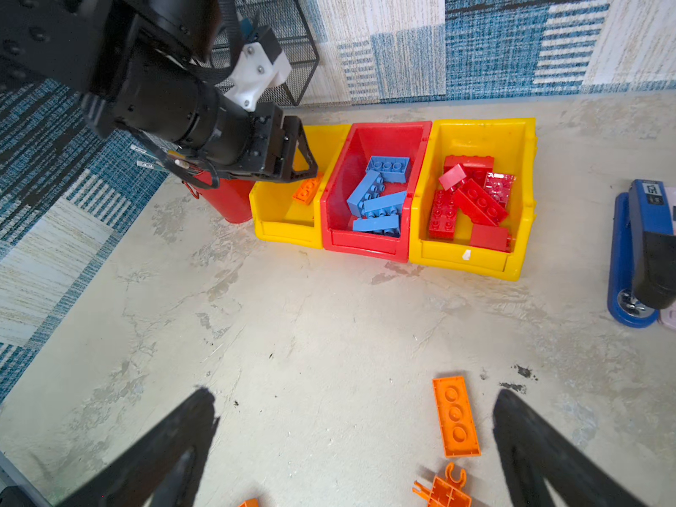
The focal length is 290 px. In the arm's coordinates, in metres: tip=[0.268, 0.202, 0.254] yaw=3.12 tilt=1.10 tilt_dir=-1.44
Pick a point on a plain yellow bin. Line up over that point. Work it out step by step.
Plain yellow bin: at (503, 140)
Spot straight below the gripper: (420, 444)
Offset right in the picture ≈ 0.154 m
Offset up in the picture ≈ 0.300 m
Picture right, in the arm's axes = (cos(yaw), sin(yaw)) = (cos(3.12), sin(3.12)) = (-1.000, 0.022)
Picture up, in the arm's axes = (-sin(yaw), cos(yaw)) = (-0.022, -1.000)
Move = offset right × picture right + offset up × picture up = 0.154 × (-1.000, 0.022) + 0.300 × (-0.022, -1.000) = (-0.161, -0.297) m
Target = tip + move = (0.268, 0.202) + (-0.161, -0.297) = (0.107, -0.095) m
Distance to move = √((-0.161)² + (-0.297)²) = 0.338 m
Lined up before the move (within 0.02 m)? 0.338 ≥ 0.02, so no
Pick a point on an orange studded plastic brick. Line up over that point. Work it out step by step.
Orange studded plastic brick: at (458, 428)
Spot straight below the gripper: (420, 444)
Offset right in the picture ≈ 0.038 m
Offset up in the picture ≈ 0.011 m
Picture right, in the arm's axes = (cos(yaw), sin(yaw)) = (cos(3.12), sin(3.12)) = (-1.000, 0.022)
Picture up, in the arm's axes = (-sin(yaw), cos(yaw)) = (-0.022, -1.000)
Move = offset right × picture right + offset up × picture up = 0.038 × (-1.000, 0.022) + 0.011 × (-0.022, -1.000) = (-0.038, -0.010) m
Target = tip + move = (0.268, 0.202) + (-0.038, -0.010) = (0.230, 0.192) m
Distance to move = √((-0.038)² + (-0.010)²) = 0.039 m
Lined up before the move (within 0.02 m)? 0.039 ≥ 0.02, so no
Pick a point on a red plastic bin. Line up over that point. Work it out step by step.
Red plastic bin: at (373, 140)
Spot straight below the gripper: (420, 444)
Offset right in the picture ≈ -0.012 m
Offset up in the picture ≈ 0.360 m
Picture right, in the arm's axes = (cos(yaw), sin(yaw)) = (cos(3.12), sin(3.12)) = (-1.000, 0.022)
Picture up, in the arm's axes = (-sin(yaw), cos(yaw)) = (-0.022, -1.000)
Move = offset right × picture right + offset up × picture up = -0.012 × (-1.000, 0.022) + 0.360 × (-0.022, -1.000) = (0.004, -0.360) m
Target = tip + move = (0.268, 0.202) + (0.004, -0.360) = (0.272, -0.158) m
Distance to move = √(0.004² + (-0.360)²) = 0.360 m
Lined up before the move (within 0.02 m)? 0.360 ≥ 0.02, so no
